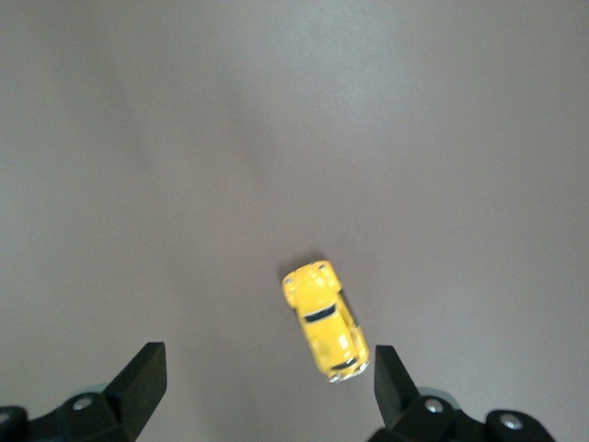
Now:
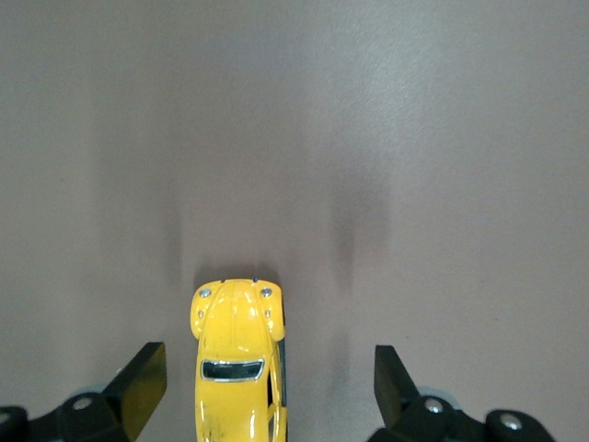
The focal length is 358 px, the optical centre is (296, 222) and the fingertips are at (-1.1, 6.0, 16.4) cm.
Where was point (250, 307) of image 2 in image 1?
[316, 278]
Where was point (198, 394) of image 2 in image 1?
[307, 334]
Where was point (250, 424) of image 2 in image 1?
[341, 338]
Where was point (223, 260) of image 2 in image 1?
[289, 258]
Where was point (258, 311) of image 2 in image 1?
[321, 279]
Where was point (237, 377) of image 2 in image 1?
[324, 316]
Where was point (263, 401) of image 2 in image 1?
[343, 325]
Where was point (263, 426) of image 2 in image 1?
[348, 337]
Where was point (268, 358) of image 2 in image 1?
[337, 302]
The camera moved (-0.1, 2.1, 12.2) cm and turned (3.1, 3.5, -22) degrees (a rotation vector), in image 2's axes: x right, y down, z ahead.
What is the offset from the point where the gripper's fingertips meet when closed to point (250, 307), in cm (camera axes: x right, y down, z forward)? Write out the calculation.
Match in image 1: (316, 278)
Lens distortion: small
With the camera's turn undone = (316, 278) rotated by (-3.1, -3.5, 22) degrees = (268, 297)
Shift in x = 268 - 250 = 18 px
Pixels from centre = 268 - 296 = -28 px
Depth = (focal length · move right - pixels from centre · move ahead) / shift = (358 · (-0.1) - (-28) · 12.2) / 18 = (-35.8 - (-341.6)) / 18 = 305.8 / 18 = 17.0 cm
Right of the camera = (x - centre x) · depth / focal length = (250 - 296) · 17.0 / 358 = -2.2 cm
Down from the camera = (y - centre y) · depth / focal length = (307 - 222) · 17.0 / 358 = 4.0 cm
Offset = (right, down, depth) - fingertips = (-2.2, 4.0, 17.0) - (-1.1, 6.0, 16.4) = (-1.1, -2.0, 0.6) cm
Between the fingers? no
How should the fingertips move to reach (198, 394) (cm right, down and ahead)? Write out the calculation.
Match in image 1: (307, 334)
Lens distortion: small
With the camera's turn undone = (307, 334) rotated by (-3.1, -3.5, 22) degrees = (238, 347)
Shift in y = 347 - 394 = -47 px
Pixels from centre = 347 - 222 = 125 px
Depth = (focal length · move down - pixels from centre · move ahead) / shift = (358 · 2.1 - 125 · 12.2) / (-47) = (751.8 - 1525) / (-47) = -773.2 / (-47) = 16.5 cm
Right of the camera = (x - centre x) · depth / focal length = (198 - 296) · 16.5 / 358 = -4.5 cm
Down from the camera = (y - centre y) · depth / focal length = (394 - 222) · 16.5 / 358 = 7.9 cm
Offset = (right, down, depth) - fingertips = (-4.5, 7.9, 16.5) - (-1.1, 6.0, 16.4) = (-3.4, 1.9, 0.1) cm
Between the fingers? no
